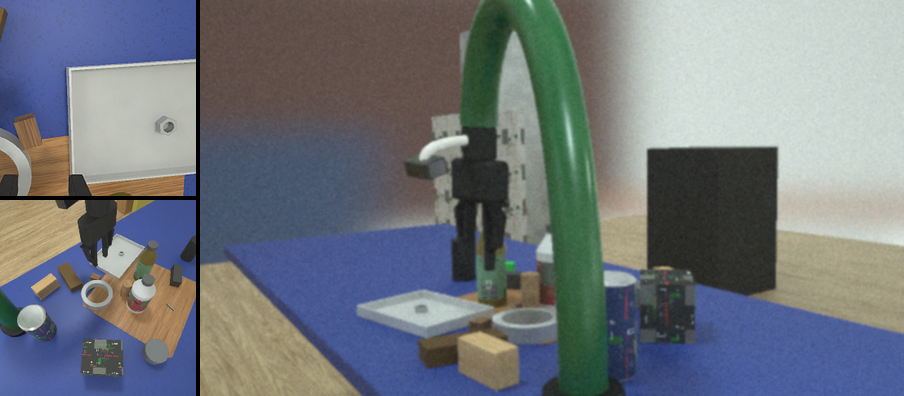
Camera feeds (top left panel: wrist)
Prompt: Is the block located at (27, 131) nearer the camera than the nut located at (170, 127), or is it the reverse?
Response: Closer: the block

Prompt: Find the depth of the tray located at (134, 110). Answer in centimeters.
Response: I'd say 26.5 centimeters.

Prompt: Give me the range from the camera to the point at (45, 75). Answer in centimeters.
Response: It's 23.2 centimeters away.

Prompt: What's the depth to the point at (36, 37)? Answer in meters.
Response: Around 0.223 meters.

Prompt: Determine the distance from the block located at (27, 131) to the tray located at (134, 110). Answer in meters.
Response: Approximately 0.124 meters.

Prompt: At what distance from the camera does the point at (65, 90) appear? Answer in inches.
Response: Roughly 9.5 inches from the viewpoint.

